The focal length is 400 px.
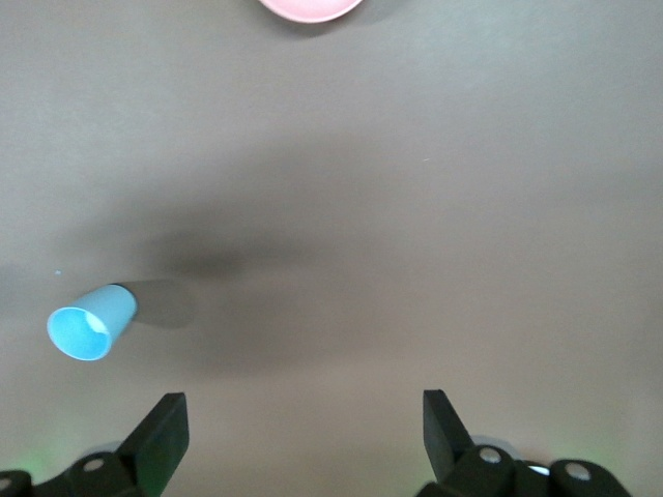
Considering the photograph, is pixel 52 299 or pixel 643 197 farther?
pixel 52 299

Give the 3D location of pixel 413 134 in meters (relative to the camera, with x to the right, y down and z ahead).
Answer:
(0.088, -0.129, 0.444)

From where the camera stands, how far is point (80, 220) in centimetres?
51.8

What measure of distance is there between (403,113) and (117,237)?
1.292 ft

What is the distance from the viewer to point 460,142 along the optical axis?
443 mm

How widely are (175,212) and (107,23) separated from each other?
21.6 cm

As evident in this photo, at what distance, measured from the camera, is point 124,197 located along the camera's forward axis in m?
0.501

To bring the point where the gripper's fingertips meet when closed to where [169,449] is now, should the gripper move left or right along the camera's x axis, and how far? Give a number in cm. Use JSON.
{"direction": "left", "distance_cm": 4.4}

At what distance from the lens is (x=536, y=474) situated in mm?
103

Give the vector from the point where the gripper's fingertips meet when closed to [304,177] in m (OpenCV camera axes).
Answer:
(-0.024, -0.145, 0.309)

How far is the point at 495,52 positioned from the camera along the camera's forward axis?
0.406m

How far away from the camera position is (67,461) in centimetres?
69.8

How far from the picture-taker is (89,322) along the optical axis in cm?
52.4

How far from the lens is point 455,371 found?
559mm

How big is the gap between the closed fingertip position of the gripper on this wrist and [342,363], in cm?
42.0

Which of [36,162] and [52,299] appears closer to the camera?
[36,162]

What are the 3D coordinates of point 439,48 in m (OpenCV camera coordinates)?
(0.108, -0.207, 0.409)

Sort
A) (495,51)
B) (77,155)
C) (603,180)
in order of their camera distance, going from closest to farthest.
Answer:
(495,51), (603,180), (77,155)

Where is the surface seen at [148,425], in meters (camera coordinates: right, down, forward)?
(-0.058, 0.054, 0.124)

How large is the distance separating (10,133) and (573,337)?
75.2cm

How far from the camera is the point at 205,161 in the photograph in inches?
18.70

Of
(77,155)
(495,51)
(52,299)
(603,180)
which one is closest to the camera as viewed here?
(495,51)

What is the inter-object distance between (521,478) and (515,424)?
570mm

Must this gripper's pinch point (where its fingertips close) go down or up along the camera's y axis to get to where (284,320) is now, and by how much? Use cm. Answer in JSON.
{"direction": "down", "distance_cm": 3.7}

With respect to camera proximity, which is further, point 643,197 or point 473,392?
point 473,392

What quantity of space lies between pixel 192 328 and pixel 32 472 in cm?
47.2

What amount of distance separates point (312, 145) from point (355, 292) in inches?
7.68
